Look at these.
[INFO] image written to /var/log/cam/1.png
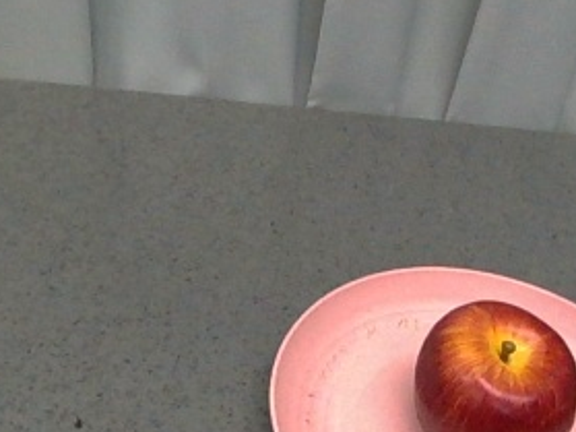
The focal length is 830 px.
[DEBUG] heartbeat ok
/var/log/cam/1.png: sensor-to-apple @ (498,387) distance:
39.2 cm
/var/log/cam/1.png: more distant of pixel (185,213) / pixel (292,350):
pixel (185,213)
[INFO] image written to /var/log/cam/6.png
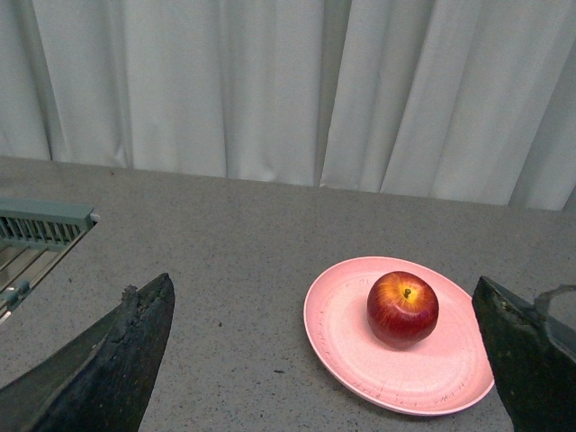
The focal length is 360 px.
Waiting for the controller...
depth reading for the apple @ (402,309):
38.1 cm
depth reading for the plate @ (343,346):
41.3 cm
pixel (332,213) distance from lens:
66.8 cm
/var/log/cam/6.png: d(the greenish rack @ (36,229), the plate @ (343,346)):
59.0 cm
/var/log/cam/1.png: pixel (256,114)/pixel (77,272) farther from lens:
pixel (256,114)
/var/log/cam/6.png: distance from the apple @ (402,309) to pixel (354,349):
7.7 cm
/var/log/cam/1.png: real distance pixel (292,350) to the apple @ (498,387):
12.0 cm
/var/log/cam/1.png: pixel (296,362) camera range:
46.2 cm
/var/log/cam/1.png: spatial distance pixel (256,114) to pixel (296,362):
32.2 cm
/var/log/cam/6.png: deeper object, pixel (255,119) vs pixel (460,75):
pixel (255,119)
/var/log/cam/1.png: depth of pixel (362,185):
65.6 cm
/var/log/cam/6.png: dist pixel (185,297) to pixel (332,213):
31.4 cm
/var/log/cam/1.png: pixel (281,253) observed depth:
57.6 cm
